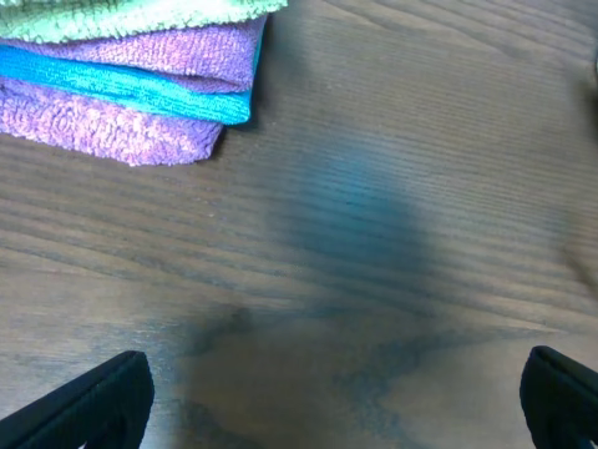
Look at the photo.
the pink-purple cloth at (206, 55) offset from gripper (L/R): 44 mm to the left.
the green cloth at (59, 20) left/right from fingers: 85 mm to the left.
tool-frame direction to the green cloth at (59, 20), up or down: Up.
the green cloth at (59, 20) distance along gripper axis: 71 mm.
